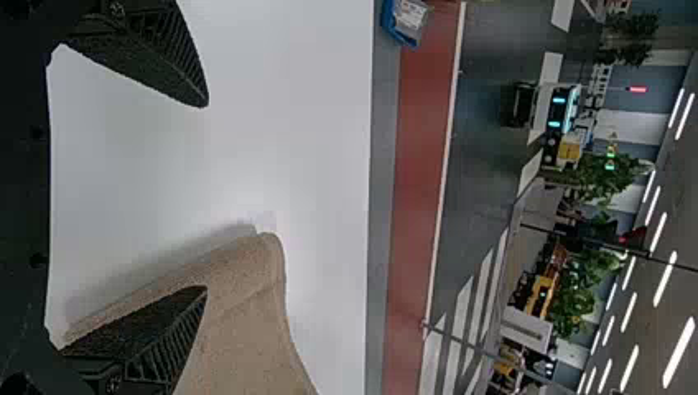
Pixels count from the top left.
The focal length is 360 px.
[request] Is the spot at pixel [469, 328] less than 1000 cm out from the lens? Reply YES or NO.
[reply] YES
